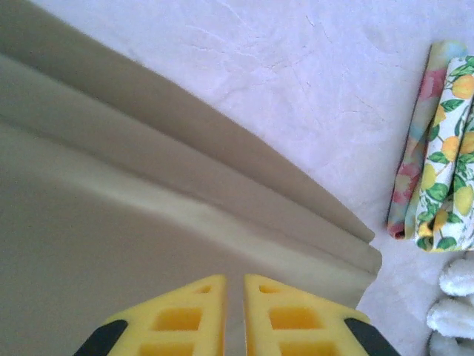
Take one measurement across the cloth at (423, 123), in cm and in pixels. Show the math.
Real size ≈ 19.1 cm
Edge pixels: (388, 229), (452, 40)
Size in pixels = √((452 - 388)² + (229 - 40)²) = 200 px
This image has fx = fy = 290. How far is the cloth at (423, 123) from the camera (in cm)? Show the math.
Depth = focal length × real size / size in pixels = 290 × 19.1 / 200 = 27.7 cm
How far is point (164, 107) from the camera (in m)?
0.161
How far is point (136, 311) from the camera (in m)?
0.066
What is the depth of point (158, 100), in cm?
15.9
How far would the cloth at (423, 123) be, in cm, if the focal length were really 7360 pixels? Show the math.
Depth = focal length × real size / size in pixels = 7360 × 19.1 / 200 = 702.9 cm
